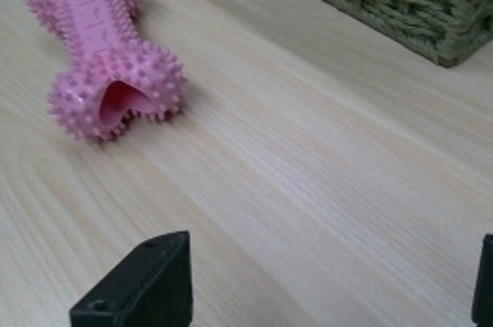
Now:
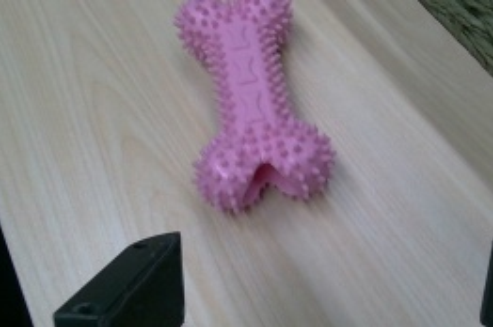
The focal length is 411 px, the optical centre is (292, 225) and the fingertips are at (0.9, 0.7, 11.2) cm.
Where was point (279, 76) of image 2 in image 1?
[124, 18]
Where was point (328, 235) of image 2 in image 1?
[194, 144]
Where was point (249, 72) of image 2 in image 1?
[94, 17]
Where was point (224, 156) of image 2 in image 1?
[72, 78]
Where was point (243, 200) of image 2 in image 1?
[101, 119]
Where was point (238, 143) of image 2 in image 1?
[86, 68]
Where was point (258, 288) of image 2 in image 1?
[132, 200]
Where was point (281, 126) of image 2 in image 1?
[125, 48]
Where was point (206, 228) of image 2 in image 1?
[76, 164]
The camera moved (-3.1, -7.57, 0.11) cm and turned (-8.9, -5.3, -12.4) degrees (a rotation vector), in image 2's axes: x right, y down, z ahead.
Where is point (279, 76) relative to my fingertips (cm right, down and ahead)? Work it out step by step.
In image 1: (124, 18)
Lens distortion: small
Without the rotation = (124, 18) rotated by (8.9, 5.3, 12.4) degrees = (210, -92)
Disparity in y = -92 - 76 = -168 px
Pixels from centre = -92 - 225 = -317 px
Depth = (focal length * move down - pixels from centre * move ahead) / disparity = (411 * (-7.57) - (-317) * 0.11) / (-168) = (-3111.27 - (-34.87)) / (-168) = -3076.4 / (-168) = 18.3 cm
Right of the camera = (x - centre x) * depth / focal length = (279 - 292) * 18.3 / 411 = -0.6 cm
Down from the camera = (y - centre y) * depth / focal length = (76 - 225) * 18.3 / 411 = -6.6 cm
Offset = (right, down, depth) - fingertips = (-0.6, -6.6, 18.3) - (0.9, 0.7, 11.2) = (-1.5, -7.3, 7.1) cm
Would closing now pinch that exact spot? no
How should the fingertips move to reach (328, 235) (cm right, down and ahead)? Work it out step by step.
In image 1: (194, 144)
Lens distortion: small
Without the rotation = (194, 144) rotated by (8.9, 5.3, 12.4) degrees = (257, 61)
Disparity in y = 61 - 235 = -174 px
Pixels from centre = 61 - 225 = -164 px
Depth = (focal length * move down - pixels from centre * move ahead) / disparity = (411 * (-7.57) - (-164) * 0.11) / (-174) = (-3111.27 - (-18.04)) / (-174) = -3093.23 / (-174) = 17.8 cm
Right of the camera = (x - centre x) * depth / focal length = (328 - 292) * 17.8 / 411 = 1.6 cm
Down from the camera = (y - centre y) * depth / focal length = (235 - 225) * 17.8 / 411 = 0.4 cm
Offset = (right, down, depth) - fingertips = (1.6, 0.4, 17.8) - (0.9, 0.7, 11.2) = (0.7, -0.3, 6.6) cm
Would closing now pinch that exact spot? no
